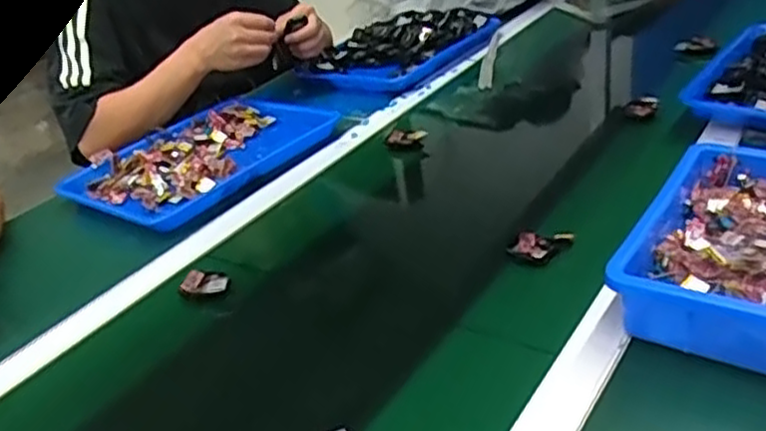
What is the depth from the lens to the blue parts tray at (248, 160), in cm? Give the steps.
Edge pixels: (56, 192), (340, 115)
True size across the view: about 40.5 cm
Size in pixels = sqrt((340 - 56)^2 + (192 - 115)^2) = 294 px
Focal length: about 710 px
Distance = focal length * true size / size in pixels = 710 * 40.5 / 294 = 97.8 cm
